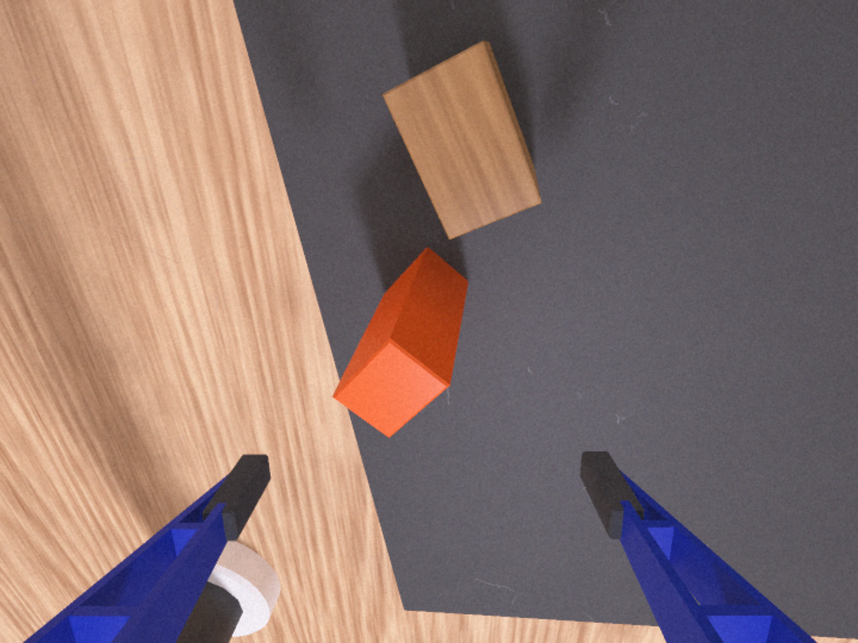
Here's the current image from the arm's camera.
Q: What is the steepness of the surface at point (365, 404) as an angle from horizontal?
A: around 0 deg
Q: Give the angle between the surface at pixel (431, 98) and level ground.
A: around 0 deg
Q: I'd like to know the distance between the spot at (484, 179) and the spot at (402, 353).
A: around 57mm
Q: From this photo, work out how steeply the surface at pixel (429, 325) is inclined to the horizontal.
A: around 90 deg
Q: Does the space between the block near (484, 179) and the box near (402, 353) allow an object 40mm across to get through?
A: no
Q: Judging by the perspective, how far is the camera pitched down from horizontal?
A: around 59 deg
